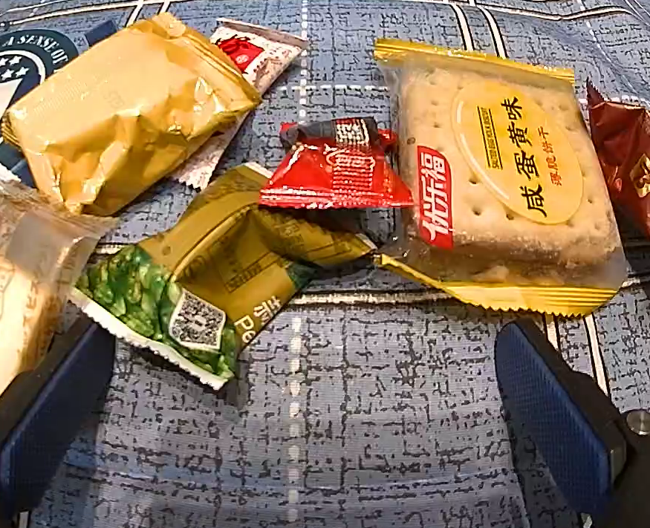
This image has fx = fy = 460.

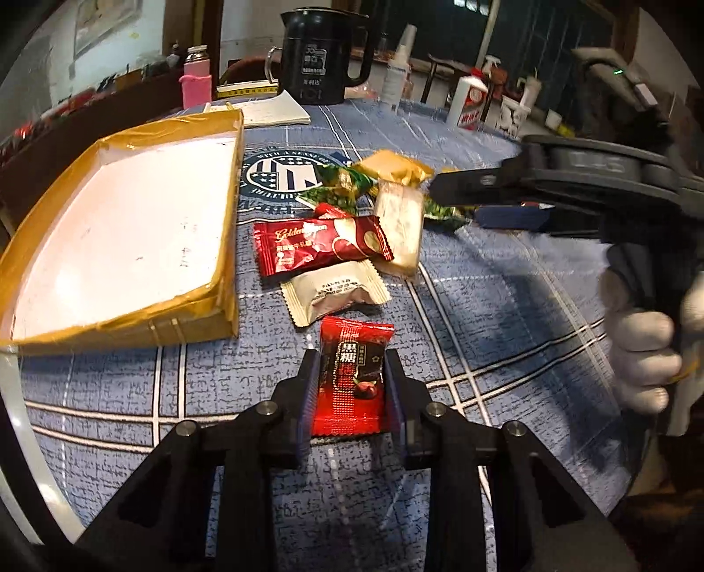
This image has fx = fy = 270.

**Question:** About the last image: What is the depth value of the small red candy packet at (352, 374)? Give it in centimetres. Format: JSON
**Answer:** {"result_cm": 11.8}

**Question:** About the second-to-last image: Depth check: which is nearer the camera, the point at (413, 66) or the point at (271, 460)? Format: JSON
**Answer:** {"result": "point at (271, 460)"}

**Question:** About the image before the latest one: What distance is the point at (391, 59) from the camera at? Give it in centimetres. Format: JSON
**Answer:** {"result_cm": 14.8}

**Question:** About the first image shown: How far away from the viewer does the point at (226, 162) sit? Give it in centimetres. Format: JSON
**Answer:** {"result_cm": 14.3}

